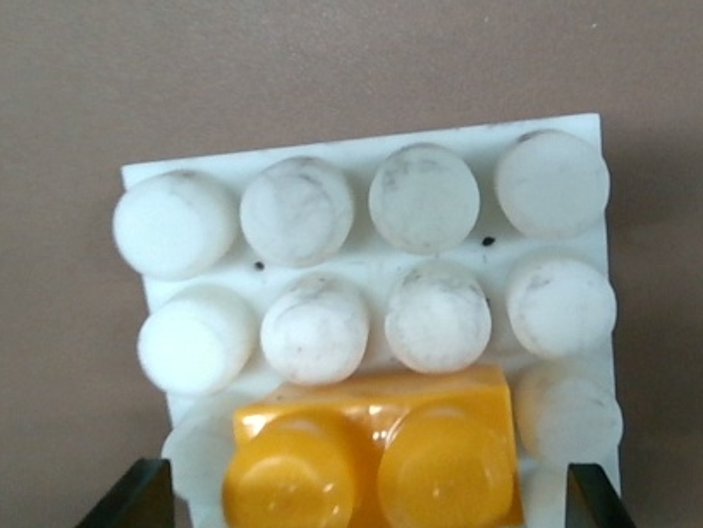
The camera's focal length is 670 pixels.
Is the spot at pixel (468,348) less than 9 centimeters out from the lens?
nope
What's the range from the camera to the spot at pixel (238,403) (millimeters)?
188 millimeters from the camera.
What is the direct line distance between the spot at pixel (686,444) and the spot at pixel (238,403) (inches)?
Roughly 5.2 inches.
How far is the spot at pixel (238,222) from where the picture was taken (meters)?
About 0.181 meters from the camera.
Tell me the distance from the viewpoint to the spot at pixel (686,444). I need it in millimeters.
It's roughly 192 millimeters from the lens.
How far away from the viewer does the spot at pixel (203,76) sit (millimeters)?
The depth is 179 millimeters.
